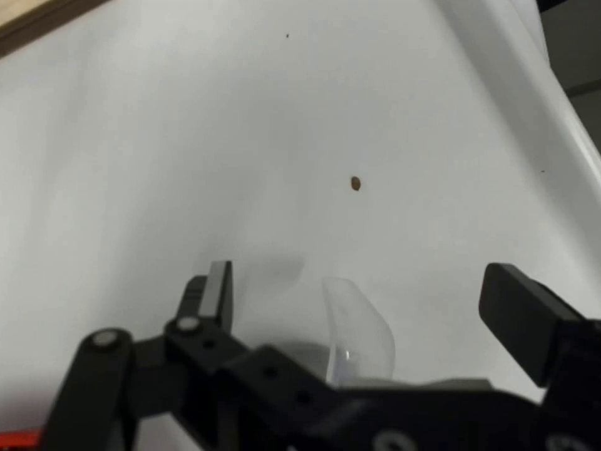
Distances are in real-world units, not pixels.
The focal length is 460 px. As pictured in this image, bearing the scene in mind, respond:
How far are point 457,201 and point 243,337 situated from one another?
0.482ft

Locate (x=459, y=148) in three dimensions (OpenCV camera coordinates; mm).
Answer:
(90, -44, 269)

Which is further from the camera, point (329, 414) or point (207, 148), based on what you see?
point (207, 148)

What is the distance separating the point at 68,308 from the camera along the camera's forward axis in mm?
253

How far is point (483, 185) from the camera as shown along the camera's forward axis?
0.273 metres

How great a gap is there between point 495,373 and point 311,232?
0.143 m

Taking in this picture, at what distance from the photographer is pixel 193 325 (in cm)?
11.1

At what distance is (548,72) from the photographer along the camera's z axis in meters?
0.247

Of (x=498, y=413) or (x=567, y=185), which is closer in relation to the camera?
(x=498, y=413)

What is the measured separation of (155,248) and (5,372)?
11.3 cm

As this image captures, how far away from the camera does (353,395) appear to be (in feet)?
0.286

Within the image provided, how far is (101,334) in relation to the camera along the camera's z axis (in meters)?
0.103

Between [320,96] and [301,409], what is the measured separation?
0.204 meters

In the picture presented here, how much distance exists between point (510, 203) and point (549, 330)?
0.160 meters

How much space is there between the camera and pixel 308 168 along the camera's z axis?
0.260 meters

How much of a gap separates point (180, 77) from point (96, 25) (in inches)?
2.02

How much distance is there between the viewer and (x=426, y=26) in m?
0.260

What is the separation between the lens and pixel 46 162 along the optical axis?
0.795ft

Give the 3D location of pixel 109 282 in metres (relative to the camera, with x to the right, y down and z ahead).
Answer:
(-0.108, 0.033, 0.254)

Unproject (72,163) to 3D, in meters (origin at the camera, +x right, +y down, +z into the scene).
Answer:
(-0.125, -0.034, 0.244)

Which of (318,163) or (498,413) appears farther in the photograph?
(318,163)
